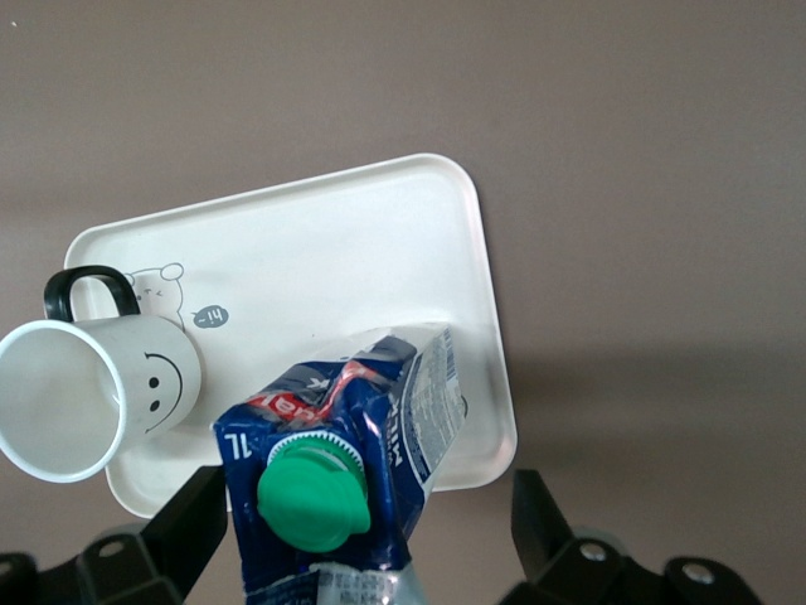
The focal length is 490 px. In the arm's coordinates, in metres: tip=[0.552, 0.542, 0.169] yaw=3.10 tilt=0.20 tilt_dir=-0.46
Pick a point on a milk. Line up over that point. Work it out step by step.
Milk: at (378, 416)
Going straight down, the gripper lands at: (373, 481)
Gap right in the picture ≈ 0.005 m
Gap up in the picture ≈ 0.026 m
Picture right, in the arm's axes = (cos(yaw), sin(yaw)) = (cos(3.10), sin(3.10)) = (-0.999, 0.042)
Picture up, in the arm's axes = (-sin(yaw), cos(yaw)) = (-0.042, -0.999)
Move = gap right · picture right + gap up · picture up = 0.005 · (-0.999, 0.042) + 0.026 · (-0.042, -0.999) = (-0.006, -0.026) m
Target = tip + move = (0.552, 0.542) + (-0.006, -0.026) = (0.546, 0.516) m
Length of the move = √((-0.006)² + (-0.026)²) = 0.027 m
Lined up before moving (within 0.02 m)? 0.027 ≥ 0.02, so no
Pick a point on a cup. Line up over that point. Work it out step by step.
Cup: at (95, 397)
Going straight down, the gripper lands at: (373, 481)
Gap right in the picture ≈ -0.245 m
Gap up in the picture ≈ -0.012 m (as if seen from straight overhead; perspective puts the point's pixel above the landing spot)
Picture right, in the arm's axes = (cos(yaw), sin(yaw)) = (cos(3.10), sin(3.10)) = (-0.999, 0.042)
Picture up, in the arm's axes = (-sin(yaw), cos(yaw)) = (-0.042, -0.999)
Move = gap right · picture right + gap up · picture up = -0.245 · (-0.999, 0.042) + (-0.012) · (-0.042, -0.999) = (0.245, 0.002) m
Target = tip + move = (0.552, 0.542) + (0.245, 0.002) = (0.797, 0.544) m
Length of the move = √(0.245² + 0.002²) = 0.245 m
Lined up before moving (within 0.02 m)? 0.245 ≥ 0.02, so no
